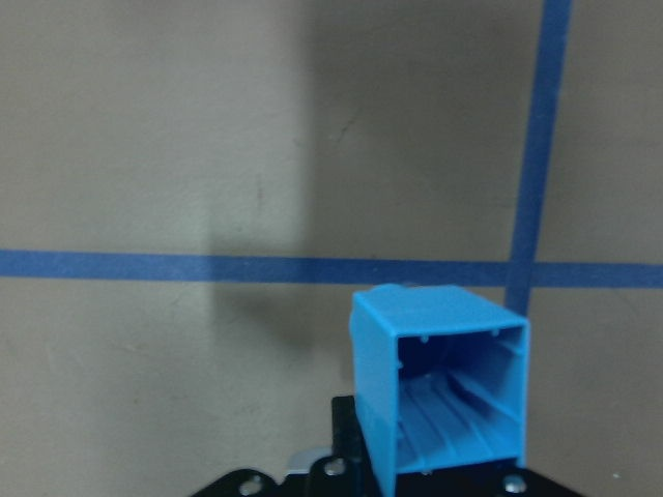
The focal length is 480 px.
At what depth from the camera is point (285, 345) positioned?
18.9 cm

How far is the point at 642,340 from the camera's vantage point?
19.9 cm

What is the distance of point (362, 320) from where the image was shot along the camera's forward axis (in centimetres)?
13.2

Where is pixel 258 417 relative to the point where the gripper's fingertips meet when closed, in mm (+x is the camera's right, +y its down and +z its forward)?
(-43, 11, 34)

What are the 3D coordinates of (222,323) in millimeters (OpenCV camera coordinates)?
(-44, 29, 186)

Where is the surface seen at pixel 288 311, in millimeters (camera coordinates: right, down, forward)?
(-19, 25, 187)

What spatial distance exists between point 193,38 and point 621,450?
0.242 metres

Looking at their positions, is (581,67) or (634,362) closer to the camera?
(581,67)

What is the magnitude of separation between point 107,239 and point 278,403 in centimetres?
9.2

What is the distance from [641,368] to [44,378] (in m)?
0.243

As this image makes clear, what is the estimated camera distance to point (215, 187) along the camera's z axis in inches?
6.91

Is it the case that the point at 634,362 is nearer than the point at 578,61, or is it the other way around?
the point at 578,61

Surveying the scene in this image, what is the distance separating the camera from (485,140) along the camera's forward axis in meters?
0.177

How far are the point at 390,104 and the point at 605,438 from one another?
170 mm

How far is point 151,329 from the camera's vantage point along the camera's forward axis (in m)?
0.185

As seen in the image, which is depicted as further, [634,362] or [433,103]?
[634,362]

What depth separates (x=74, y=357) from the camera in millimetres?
185

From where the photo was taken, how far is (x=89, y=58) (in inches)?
6.45

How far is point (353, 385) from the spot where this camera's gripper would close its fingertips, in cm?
3.2

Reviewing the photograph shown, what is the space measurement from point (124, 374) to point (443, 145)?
0.151 meters

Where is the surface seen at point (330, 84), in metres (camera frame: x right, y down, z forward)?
(-0.002, -0.058, 0.170)

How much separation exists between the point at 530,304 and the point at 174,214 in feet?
0.469

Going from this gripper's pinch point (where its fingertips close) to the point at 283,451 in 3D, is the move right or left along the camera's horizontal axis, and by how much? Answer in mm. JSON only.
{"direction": "left", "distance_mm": 34}

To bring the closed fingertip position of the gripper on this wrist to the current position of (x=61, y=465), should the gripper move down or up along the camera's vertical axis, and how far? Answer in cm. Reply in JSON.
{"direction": "down", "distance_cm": 3.1}

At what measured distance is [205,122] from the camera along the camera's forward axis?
6.71 inches
